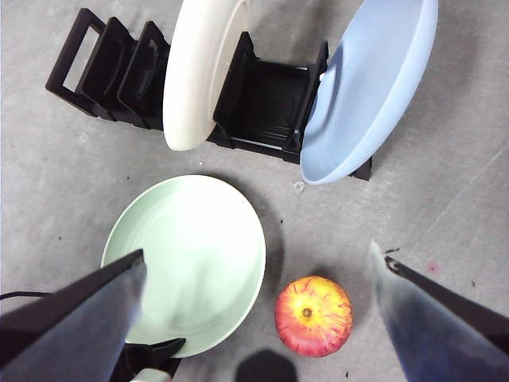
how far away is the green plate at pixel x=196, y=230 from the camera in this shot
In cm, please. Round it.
The green plate at pixel x=196, y=230 sits about 42 cm away.
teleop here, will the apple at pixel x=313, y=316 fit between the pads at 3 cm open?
nope
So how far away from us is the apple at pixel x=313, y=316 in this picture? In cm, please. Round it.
31 cm, roughly.
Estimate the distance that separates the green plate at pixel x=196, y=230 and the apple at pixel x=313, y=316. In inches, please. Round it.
Roughly 7 in.
